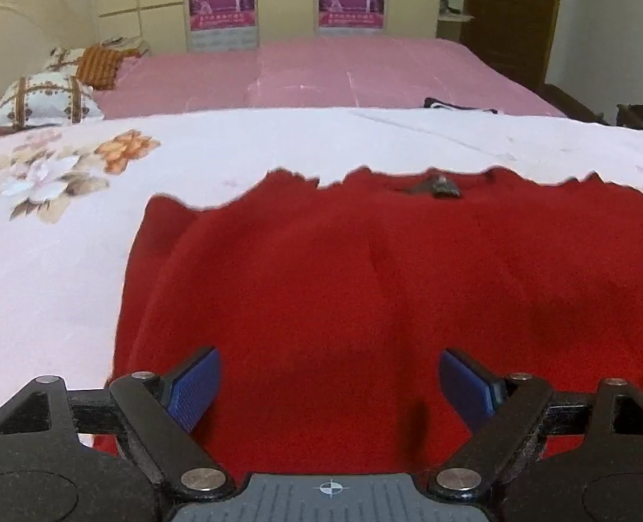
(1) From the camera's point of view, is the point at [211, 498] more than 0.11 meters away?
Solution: No.
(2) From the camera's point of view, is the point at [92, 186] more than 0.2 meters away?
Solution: Yes.
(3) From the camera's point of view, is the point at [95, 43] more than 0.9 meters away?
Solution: Yes.
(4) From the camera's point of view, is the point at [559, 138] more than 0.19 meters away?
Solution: Yes.
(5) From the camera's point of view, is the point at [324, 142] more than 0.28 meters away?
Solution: Yes.
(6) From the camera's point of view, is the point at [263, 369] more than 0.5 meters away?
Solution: No.
